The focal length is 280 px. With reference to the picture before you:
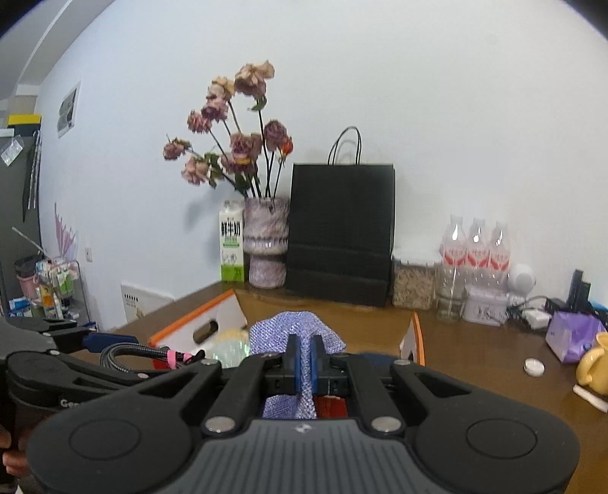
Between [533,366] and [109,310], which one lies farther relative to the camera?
[109,310]

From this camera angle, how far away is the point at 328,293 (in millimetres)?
681

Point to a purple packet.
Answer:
(574, 334)

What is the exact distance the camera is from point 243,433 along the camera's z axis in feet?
0.174

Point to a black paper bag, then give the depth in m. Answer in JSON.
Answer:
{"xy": [342, 232], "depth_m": 0.642}

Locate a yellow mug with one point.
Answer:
(595, 363)

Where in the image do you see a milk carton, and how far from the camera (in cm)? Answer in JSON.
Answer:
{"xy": [232, 247], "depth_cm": 78.3}

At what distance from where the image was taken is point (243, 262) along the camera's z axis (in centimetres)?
79.0

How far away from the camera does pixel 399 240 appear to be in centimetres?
70.3

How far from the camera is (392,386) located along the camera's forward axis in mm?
82

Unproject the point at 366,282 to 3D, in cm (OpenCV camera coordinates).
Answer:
(14.2, 2.0, 64.1)

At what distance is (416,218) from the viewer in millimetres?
672

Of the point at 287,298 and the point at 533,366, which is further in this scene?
the point at 287,298

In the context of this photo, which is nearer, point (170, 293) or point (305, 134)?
point (305, 134)

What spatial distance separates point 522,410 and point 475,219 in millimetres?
679

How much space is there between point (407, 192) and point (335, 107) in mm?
303

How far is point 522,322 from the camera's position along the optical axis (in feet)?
1.690

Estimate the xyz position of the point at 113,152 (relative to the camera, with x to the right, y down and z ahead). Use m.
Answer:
(-0.931, -0.592, 1.047)

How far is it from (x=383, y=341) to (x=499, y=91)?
70.2cm

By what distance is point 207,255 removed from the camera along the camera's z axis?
95.1cm

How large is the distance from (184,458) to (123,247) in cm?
140.0

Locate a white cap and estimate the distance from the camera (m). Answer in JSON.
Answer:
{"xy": [534, 367], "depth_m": 0.338}

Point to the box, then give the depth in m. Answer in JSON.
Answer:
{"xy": [198, 327], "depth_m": 0.405}
